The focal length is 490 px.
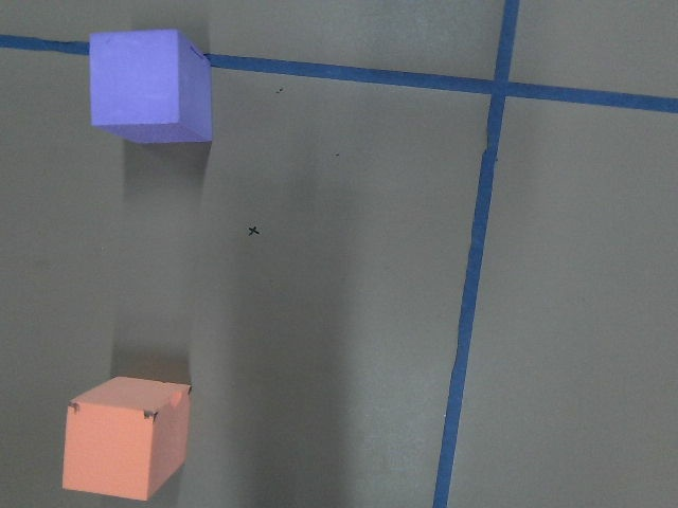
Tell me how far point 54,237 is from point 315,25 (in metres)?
0.258

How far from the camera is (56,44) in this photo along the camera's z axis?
380 millimetres

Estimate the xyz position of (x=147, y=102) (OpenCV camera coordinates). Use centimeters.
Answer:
(-12.3, -9.6, 31.1)

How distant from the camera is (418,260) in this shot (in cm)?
35.7

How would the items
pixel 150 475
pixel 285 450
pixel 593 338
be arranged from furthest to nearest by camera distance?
pixel 285 450, pixel 593 338, pixel 150 475

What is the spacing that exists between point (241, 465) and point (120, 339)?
13.5cm

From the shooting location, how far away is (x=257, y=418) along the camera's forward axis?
372 mm

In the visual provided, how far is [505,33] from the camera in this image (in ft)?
1.139

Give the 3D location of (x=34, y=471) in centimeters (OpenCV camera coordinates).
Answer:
(-24.5, 17.6, 39.0)

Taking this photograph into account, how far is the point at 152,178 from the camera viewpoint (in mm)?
374

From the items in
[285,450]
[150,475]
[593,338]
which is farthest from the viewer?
[285,450]

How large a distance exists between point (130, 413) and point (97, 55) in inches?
9.12

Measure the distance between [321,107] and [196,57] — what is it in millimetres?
93

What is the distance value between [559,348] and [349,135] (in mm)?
216

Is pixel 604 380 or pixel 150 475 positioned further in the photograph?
pixel 604 380

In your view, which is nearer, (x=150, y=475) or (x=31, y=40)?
(x=150, y=475)

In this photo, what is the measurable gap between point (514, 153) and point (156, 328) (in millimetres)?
297

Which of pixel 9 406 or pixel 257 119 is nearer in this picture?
pixel 257 119

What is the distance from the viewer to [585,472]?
1.152 ft

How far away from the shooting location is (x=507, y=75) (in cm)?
34.8

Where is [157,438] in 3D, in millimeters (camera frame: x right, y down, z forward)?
(-121, 123, 324)

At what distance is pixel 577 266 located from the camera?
348 mm

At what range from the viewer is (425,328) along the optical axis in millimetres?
358
